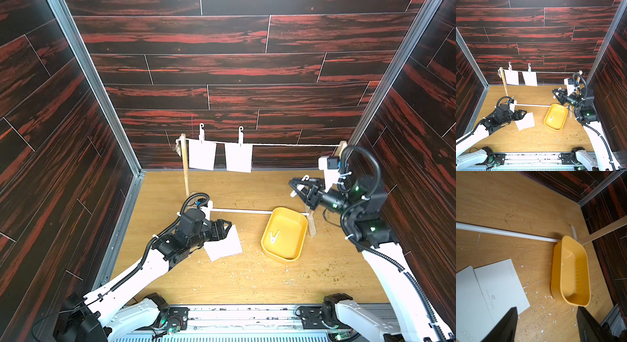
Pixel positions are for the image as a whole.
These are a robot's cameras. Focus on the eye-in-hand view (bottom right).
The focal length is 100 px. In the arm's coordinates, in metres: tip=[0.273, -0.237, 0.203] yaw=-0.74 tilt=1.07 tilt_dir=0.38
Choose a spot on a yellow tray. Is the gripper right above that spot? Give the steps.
Yellow tray: at (571, 274)
Spot straight below the gripper: (496, 307)
Offset right in the picture: about 0.281 m
Offset up in the picture: about 0.121 m
Picture right, in the arm's axes = (cos(yaw), sin(yaw)) = (cos(-0.74), sin(-0.74)) = (0.738, -0.674)
Picture up, in the arm's axes = (-sin(yaw), cos(yaw)) = (0.674, 0.738)
Move = offset right * picture right + offset up * picture up = 0.281 * (0.738, -0.674) + 0.121 * (0.674, 0.738) = (0.289, -0.100) m
New position = tip + move = (0.273, -0.237) + (0.289, -0.100) = (0.562, -0.337) m
Distance to move = sqrt(0.289^2 + (-0.100)^2) = 0.306 m
Lined up (within 0.02 m)? 0.306 >= 0.02, so no
